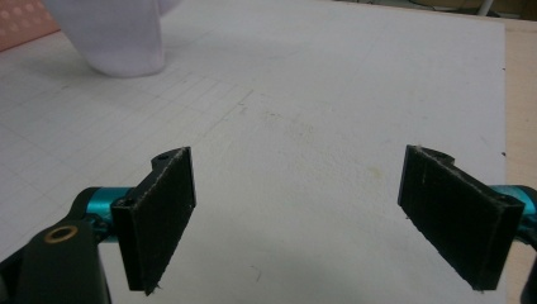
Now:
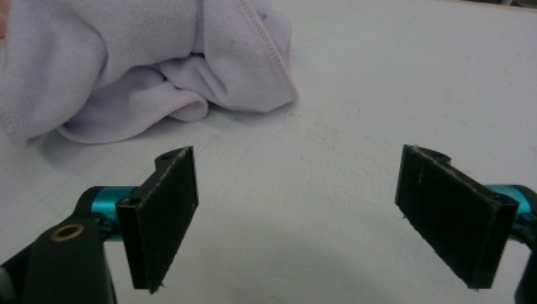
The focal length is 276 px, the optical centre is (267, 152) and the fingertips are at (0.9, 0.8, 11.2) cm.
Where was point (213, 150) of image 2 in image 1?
[200, 147]
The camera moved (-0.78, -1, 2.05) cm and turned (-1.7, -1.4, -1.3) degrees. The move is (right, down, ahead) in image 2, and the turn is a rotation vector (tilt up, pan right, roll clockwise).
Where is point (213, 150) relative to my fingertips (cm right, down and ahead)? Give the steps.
Match in image 1: (200, 147)
Lens distortion: small
With the camera's turn undone = (200, 147) rotated by (1.7, 1.4, 1.3) degrees = (207, 137)
Shift in y = 137 − 150 = -13 px
Pixels from centre = 137 − 152 = -15 px
Depth = (focal length × move down − pixels from centre × move ahead) / shift = (276 × (-1) − (-15) × 2.05) / (-13) = (-276 − (-30.75)) / (-13) = -245.25 / (-13) = 18.9 cm
Right of the camera = (x − centre x) × depth / focal length = (213 − 267) × 18.9 / 276 = -3.7 cm
Down from the camera = (y − centre y) × depth / focal length = (150 − 152) × 18.9 / 276 = -0.1 cm
From the fingertips = (right, down, depth) − fingertips = (-3.7, -0.1, 18.9) − (0.9, 0.8, 11.2) = (-4.6, -0.9, 7.7) cm
If I closed now, would that point be between the fingertips? no
